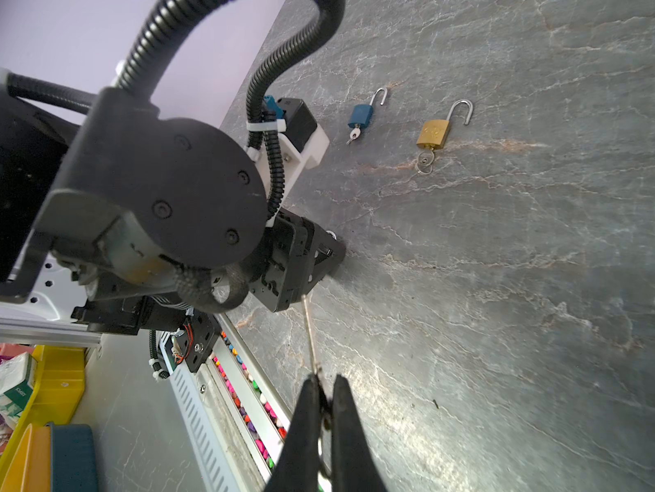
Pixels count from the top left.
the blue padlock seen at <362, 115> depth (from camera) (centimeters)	32.8
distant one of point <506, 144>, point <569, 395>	point <506, 144>
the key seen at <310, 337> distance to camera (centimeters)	28.0
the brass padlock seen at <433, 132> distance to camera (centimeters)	26.1
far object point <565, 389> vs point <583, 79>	point <583, 79>
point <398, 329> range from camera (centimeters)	23.8
